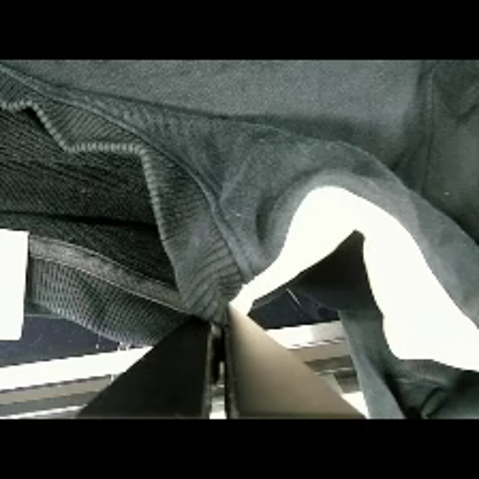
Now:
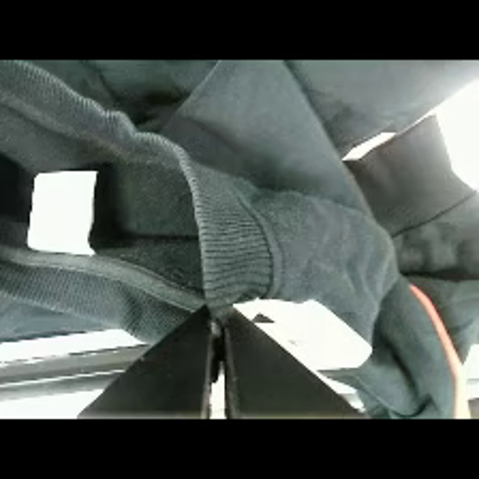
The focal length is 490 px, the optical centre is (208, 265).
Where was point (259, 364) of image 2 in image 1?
on the gripper
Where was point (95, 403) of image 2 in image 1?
on the gripper
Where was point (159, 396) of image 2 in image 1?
on the gripper
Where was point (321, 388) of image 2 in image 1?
on the gripper
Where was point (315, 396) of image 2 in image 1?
on the gripper
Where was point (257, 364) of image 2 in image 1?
on the gripper
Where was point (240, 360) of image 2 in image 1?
on the gripper
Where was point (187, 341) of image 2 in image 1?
on the gripper
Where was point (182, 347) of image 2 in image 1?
on the gripper
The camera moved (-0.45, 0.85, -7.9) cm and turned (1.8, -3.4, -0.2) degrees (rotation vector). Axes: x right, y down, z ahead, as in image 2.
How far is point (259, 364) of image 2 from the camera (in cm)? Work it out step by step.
Same point in image 1: it moves with the camera, so can't triangulate
Depth by eye ≈ 11.5 cm
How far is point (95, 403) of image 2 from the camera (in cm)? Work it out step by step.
Same point in image 1: it moves with the camera, so can't triangulate
Depth by eye ≈ 10.5 cm
